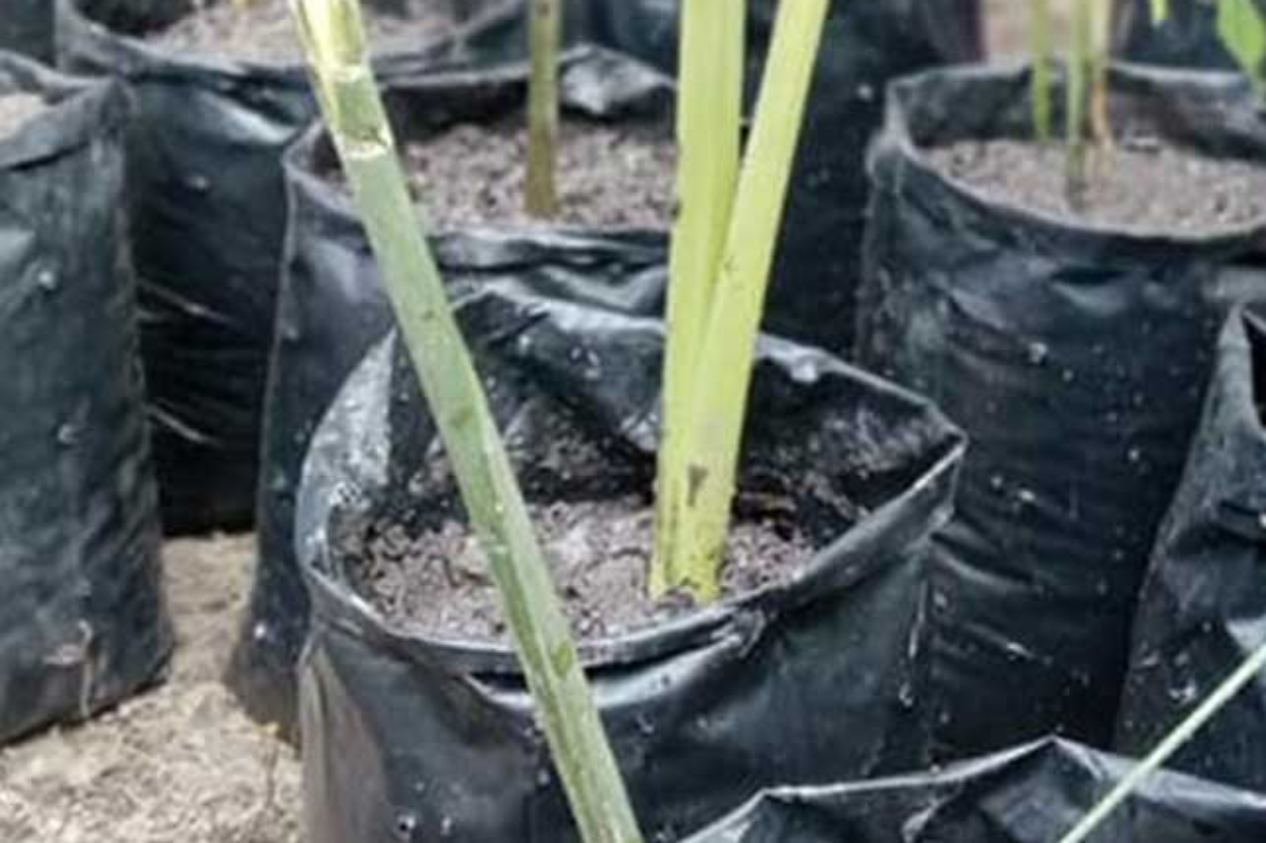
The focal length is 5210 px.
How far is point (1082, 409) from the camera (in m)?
1.836
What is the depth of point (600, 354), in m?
1.723
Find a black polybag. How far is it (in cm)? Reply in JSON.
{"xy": [1076, 366], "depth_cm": 183.5}
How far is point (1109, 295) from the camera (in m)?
1.834
